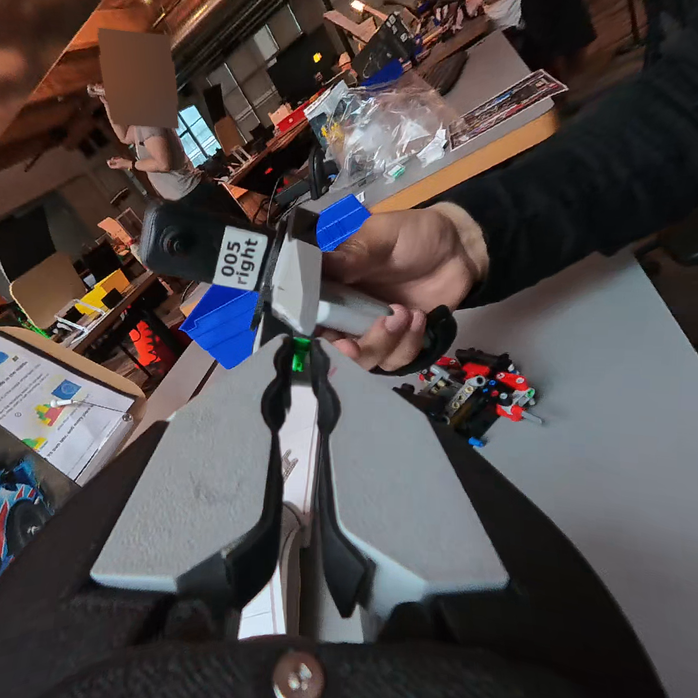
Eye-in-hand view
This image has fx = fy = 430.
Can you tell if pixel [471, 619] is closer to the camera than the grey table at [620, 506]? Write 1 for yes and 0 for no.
1
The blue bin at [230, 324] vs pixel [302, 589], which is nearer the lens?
pixel [302, 589]
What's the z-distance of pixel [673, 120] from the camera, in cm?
33.5 cm
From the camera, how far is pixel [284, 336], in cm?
12.8 cm
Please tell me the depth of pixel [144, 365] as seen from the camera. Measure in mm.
3272 mm
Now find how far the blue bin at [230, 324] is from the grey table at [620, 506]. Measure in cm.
51.4 cm
